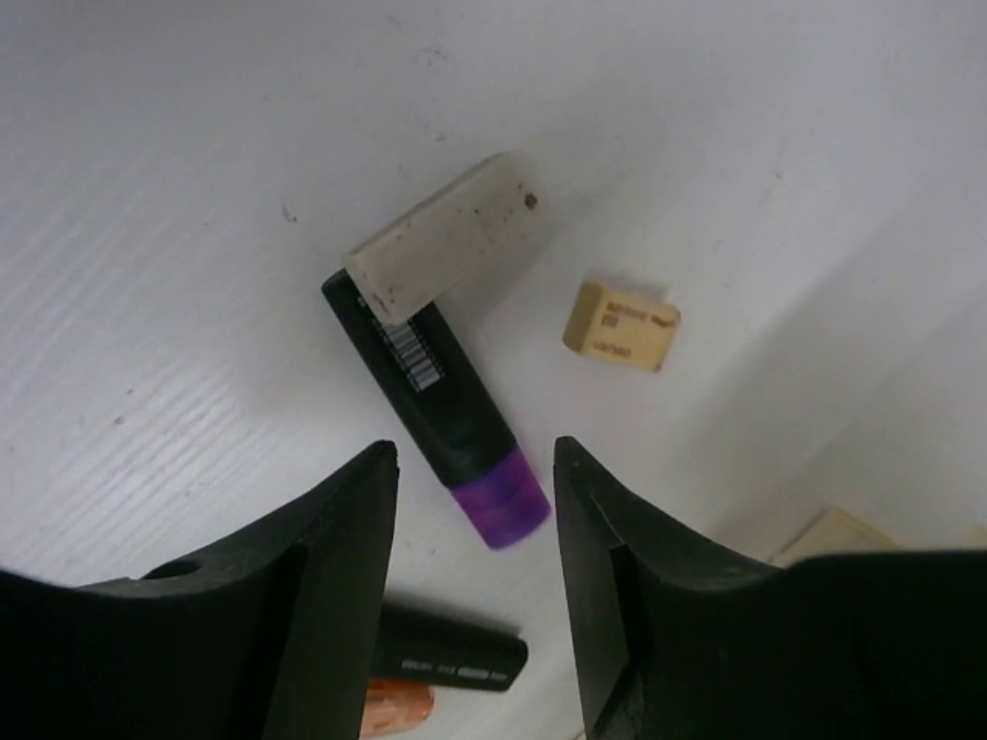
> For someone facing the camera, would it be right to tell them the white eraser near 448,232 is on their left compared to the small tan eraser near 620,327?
no
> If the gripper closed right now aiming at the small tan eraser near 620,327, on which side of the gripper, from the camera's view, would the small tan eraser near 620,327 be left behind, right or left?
right
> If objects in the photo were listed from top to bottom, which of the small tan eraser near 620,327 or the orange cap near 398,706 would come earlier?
the small tan eraser
